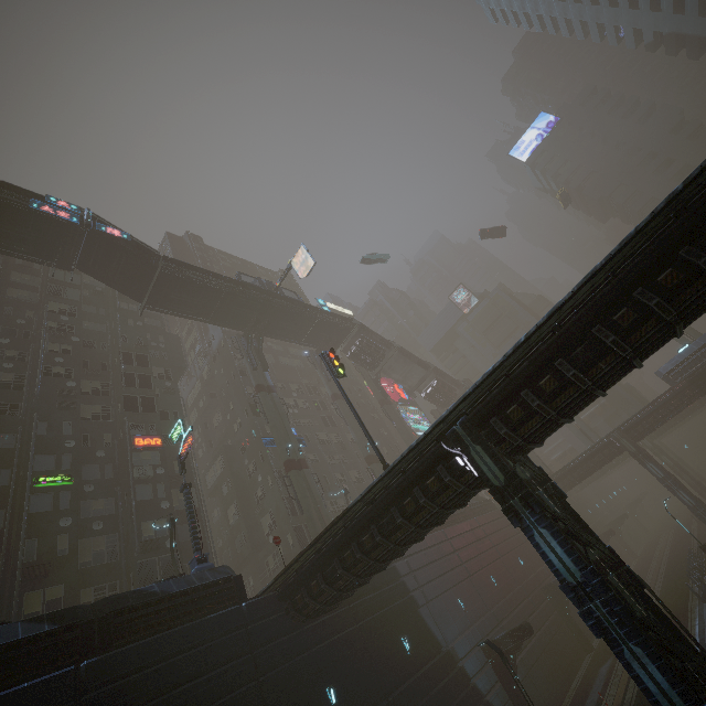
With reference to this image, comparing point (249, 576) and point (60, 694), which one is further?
point (249, 576)

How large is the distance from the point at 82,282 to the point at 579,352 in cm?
4977

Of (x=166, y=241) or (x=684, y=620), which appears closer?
(x=684, y=620)

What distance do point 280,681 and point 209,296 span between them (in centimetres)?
2968

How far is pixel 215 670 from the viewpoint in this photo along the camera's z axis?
551 inches

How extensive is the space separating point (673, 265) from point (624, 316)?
1.62m

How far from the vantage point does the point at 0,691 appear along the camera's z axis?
10805 mm

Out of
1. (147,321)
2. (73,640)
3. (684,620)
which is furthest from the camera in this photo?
(147,321)

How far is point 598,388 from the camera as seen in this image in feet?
35.4

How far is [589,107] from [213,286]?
8015 cm

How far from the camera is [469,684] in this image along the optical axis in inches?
793

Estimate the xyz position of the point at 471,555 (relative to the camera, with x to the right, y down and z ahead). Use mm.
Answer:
(9616, 16415, 28625)

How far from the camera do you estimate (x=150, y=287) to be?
3125 centimetres

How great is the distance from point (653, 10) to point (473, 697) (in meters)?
74.9

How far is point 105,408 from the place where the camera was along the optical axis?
31.9 m

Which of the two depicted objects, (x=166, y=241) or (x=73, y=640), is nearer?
(x=73, y=640)

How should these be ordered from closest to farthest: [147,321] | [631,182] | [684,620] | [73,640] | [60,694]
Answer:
[60,694]
[73,640]
[684,620]
[147,321]
[631,182]

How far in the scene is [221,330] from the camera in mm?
48781

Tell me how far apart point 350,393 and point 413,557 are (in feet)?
117

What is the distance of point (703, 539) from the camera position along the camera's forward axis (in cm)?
3778

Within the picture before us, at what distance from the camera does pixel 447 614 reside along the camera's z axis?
22922 millimetres

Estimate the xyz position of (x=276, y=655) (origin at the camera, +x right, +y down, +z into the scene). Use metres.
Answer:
(-3.35, 13.22, 15.41)

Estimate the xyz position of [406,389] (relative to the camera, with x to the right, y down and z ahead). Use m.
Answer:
(8.38, 5.79, 55.28)
